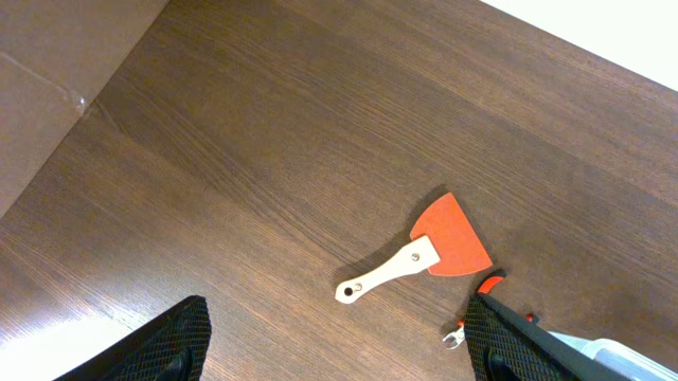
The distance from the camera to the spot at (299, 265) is 16.7 inches.
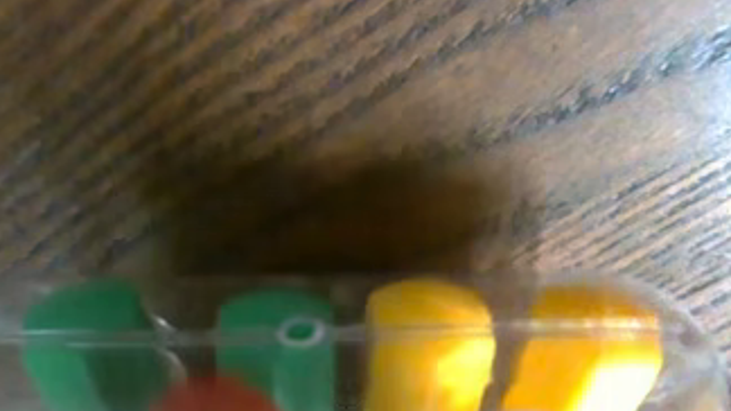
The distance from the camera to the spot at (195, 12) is 2.8 inches.
